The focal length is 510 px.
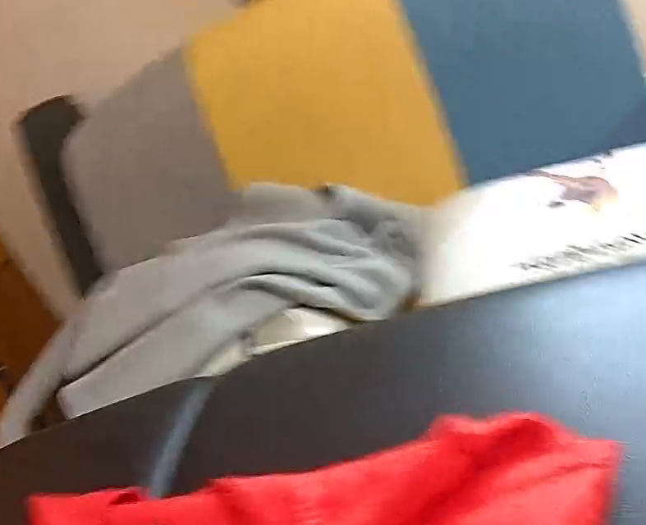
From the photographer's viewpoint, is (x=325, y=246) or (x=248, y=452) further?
(x=325, y=246)

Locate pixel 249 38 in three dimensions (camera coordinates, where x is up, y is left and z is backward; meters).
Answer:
(0.405, 0.139, -0.836)

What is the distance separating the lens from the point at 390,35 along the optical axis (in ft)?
2.539

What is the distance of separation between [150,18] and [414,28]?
0.647m

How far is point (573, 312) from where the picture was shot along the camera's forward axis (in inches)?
12.20

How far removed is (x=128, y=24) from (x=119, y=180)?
41.8 centimetres

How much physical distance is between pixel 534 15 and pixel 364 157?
1.240 ft

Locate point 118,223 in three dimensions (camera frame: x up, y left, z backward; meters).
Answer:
(0.102, 0.430, -1.014)

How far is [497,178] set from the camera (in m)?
0.805

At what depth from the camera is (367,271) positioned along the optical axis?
2.337 feet

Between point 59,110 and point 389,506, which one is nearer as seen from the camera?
point 389,506

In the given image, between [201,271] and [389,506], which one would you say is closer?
[389,506]

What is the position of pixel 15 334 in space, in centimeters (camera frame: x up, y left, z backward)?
(-14.3, 89.6, -126.6)

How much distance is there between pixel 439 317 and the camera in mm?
368

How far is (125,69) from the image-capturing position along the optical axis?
1.106 metres

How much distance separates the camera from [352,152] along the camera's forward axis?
843 millimetres

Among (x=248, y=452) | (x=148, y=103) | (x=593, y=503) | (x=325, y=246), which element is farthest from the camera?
(x=148, y=103)

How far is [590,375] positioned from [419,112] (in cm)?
62.6

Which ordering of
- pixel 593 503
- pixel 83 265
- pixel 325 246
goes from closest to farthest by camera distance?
pixel 593 503 → pixel 325 246 → pixel 83 265

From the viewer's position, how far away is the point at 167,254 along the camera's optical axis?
0.913 meters

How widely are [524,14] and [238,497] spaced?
802 mm

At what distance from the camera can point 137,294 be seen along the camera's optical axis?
82.8 cm

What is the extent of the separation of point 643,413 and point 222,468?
0.907 feet
